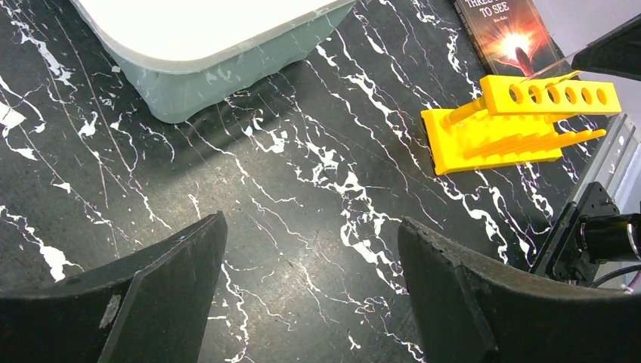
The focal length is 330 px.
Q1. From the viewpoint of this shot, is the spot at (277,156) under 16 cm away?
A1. no

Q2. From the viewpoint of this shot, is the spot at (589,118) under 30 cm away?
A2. no

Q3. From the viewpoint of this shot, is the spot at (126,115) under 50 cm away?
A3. yes

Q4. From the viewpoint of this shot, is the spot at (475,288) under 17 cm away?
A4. yes

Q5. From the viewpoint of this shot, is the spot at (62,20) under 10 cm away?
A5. no

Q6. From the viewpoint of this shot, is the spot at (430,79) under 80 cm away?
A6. yes

